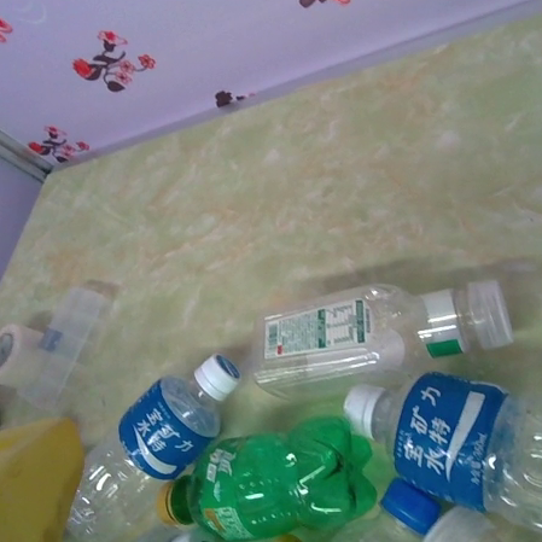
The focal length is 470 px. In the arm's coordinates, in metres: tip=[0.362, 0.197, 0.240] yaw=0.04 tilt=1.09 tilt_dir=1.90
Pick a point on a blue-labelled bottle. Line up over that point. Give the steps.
Blue-labelled bottle: at (468, 444)
Going straight down, the gripper lands at: (498, 503)
Offset right in the picture ≈ -0.005 m
Offset up in the picture ≈ 0.024 m
Picture right, in the arm's axes = (cos(yaw), sin(yaw)) = (cos(0.04), sin(0.04)) = (0.999, 0.040)
Picture up, in the arm's axes = (-sin(yaw), cos(yaw)) = (-0.040, 0.999)
Move = offset right × picture right + offset up × picture up = -0.005 × (0.999, 0.040) + 0.024 × (-0.040, 0.999) = (-0.006, 0.024) m
Goal = tip + move = (0.362, 0.197) + (-0.006, 0.024) = (0.356, 0.221) m
Length of the move = √((-0.006)² + 0.024²) = 0.025 m
Lined up before moving (within 0.02 m)? 0.025 ≥ 0.02, so no
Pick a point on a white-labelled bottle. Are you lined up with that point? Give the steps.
White-labelled bottle: at (372, 333)
Going straight down, the gripper lands at: (498, 503)
Offset right in the picture ≈ -0.048 m
Offset up in the picture ≈ 0.092 m
Picture right, in the arm's axes = (cos(yaw), sin(yaw)) = (cos(0.04), sin(0.04)) = (0.999, 0.040)
Picture up, in the arm's axes = (-sin(yaw), cos(yaw)) = (-0.040, 0.999)
Move = offset right × picture right + offset up × picture up = -0.048 × (0.999, 0.040) + 0.092 × (-0.040, 0.999) = (-0.052, 0.090) m
Goal = tip + move = (0.362, 0.197) + (-0.052, 0.090) = (0.310, 0.287) m
Length of the move = √((-0.052)² + 0.090²) = 0.104 m
Lined up (within 0.02 m)? 0.104 ≥ 0.02, so no
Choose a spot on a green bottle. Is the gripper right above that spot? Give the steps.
Green bottle: at (257, 487)
Going straight down, the gripper lands at: (498, 503)
Offset right in the picture ≈ -0.128 m
Offset up in the picture ≈ 0.015 m
Picture right, in the arm's axes = (cos(yaw), sin(yaw)) = (cos(0.04), sin(0.04)) = (0.999, 0.040)
Picture up, in the arm's axes = (-sin(yaw), cos(yaw)) = (-0.040, 0.999)
Move = offset right × picture right + offset up × picture up = -0.128 × (0.999, 0.040) + 0.015 × (-0.040, 0.999) = (-0.128, 0.010) m
Goal = tip + move = (0.362, 0.197) + (-0.128, 0.010) = (0.234, 0.207) m
Length of the move = √((-0.128)² + 0.010²) = 0.128 m
Lined up (within 0.02 m)? 0.128 ≥ 0.02, so no
